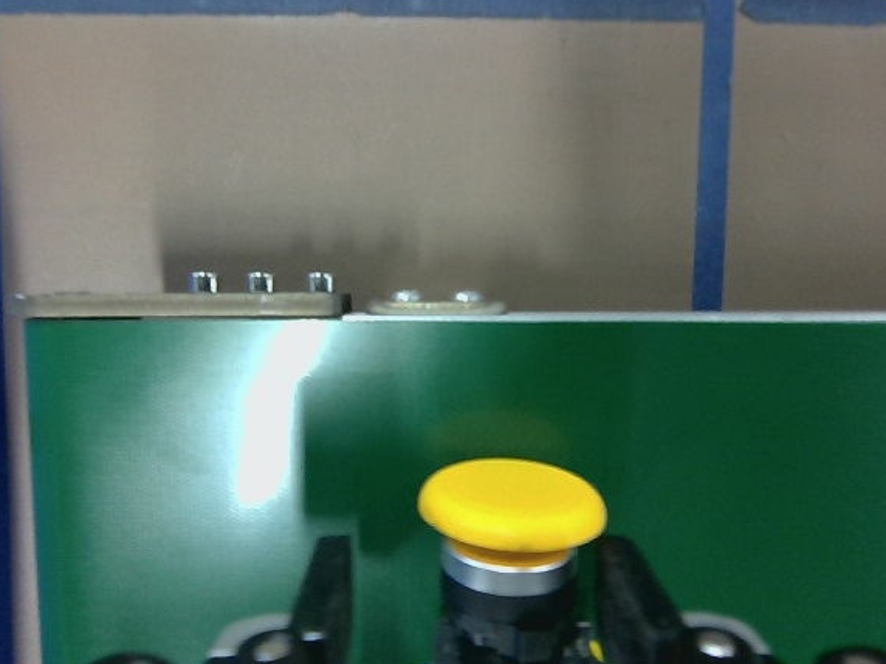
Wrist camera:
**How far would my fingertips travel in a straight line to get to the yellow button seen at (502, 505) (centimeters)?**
About 2.4cm.

